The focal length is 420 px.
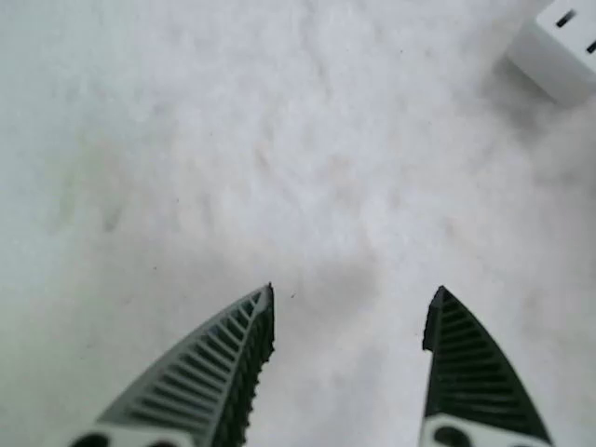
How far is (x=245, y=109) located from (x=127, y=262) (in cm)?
8.1

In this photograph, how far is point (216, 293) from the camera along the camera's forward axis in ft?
0.549

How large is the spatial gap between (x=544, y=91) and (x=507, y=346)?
0.297 ft

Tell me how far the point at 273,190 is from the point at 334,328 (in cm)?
5.8

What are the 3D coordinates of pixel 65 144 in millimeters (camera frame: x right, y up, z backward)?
(-105, 35, -191)

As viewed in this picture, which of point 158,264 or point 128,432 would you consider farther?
point 158,264

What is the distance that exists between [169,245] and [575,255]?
0.491 ft

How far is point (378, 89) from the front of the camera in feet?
0.533

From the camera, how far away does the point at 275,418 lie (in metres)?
0.157

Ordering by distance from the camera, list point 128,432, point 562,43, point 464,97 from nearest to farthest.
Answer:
1. point 128,432
2. point 562,43
3. point 464,97

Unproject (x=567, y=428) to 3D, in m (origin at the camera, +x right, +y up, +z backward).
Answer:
(0.088, -0.067, -0.136)

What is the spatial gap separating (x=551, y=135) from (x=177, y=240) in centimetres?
14.6

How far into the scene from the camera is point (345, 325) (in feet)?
0.509

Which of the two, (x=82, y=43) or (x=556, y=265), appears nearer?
(x=556, y=265)

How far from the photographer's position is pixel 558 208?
144mm

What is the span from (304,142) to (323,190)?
0.84 inches

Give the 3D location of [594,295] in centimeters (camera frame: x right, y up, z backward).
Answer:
(9.8, -2.4, -13.9)

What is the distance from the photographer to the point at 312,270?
0.160 m

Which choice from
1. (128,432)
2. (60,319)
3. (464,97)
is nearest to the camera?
(128,432)

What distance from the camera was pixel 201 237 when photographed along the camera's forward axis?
0.171 metres

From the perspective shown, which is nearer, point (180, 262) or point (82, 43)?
point (180, 262)

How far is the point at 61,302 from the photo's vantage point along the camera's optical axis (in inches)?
7.16

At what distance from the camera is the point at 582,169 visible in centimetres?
14.4
